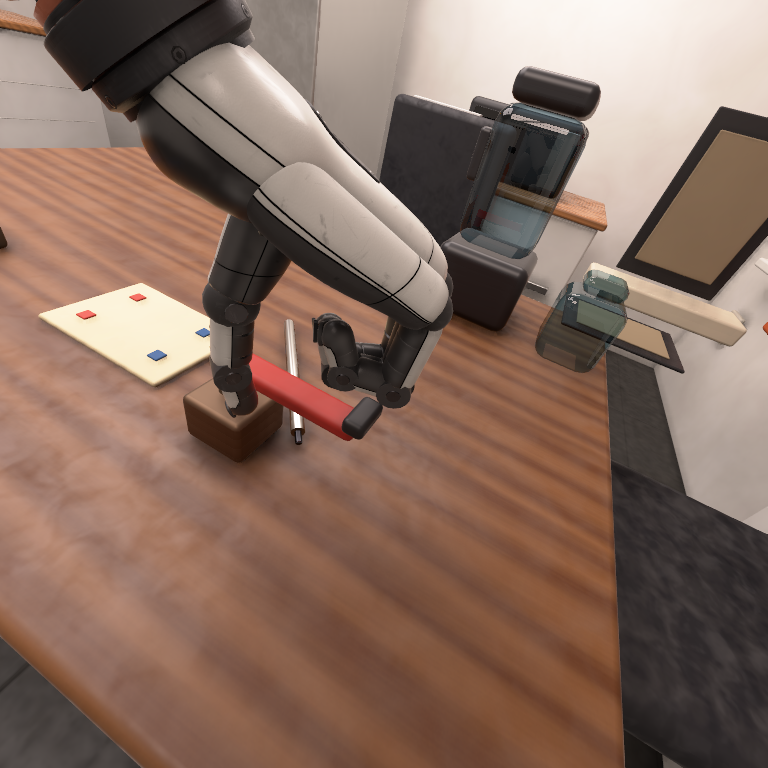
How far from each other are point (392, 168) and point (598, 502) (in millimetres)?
1533

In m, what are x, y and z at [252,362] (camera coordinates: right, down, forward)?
(-0.118, -0.019, 0.324)

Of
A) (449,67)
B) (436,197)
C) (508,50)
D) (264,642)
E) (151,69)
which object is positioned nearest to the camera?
(151,69)

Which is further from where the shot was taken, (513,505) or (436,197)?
(436,197)

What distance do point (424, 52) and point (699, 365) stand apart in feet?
8.01

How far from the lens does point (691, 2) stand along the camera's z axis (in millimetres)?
1676

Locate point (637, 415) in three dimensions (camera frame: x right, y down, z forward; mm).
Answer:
(1420, 176, 2025)

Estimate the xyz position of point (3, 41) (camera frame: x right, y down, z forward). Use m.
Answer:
(-2.023, -1.821, 1.921)

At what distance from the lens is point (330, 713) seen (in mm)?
237

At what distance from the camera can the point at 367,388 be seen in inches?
7.81

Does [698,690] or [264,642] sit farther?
[698,690]

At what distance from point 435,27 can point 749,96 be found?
65.48 inches

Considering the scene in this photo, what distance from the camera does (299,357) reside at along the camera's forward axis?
51.1cm

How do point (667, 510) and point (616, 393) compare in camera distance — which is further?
point (616, 393)

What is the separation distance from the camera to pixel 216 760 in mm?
211

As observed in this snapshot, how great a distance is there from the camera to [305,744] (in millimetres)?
224

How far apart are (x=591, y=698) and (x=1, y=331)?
0.69 metres

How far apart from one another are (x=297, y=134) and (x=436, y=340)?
0.328 feet

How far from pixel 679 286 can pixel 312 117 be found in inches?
51.02

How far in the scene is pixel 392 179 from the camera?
5.076ft

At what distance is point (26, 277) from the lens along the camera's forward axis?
1.676 ft

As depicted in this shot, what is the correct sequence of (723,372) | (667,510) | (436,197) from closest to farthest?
(667,510) < (436,197) < (723,372)

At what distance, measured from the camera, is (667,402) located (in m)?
2.13
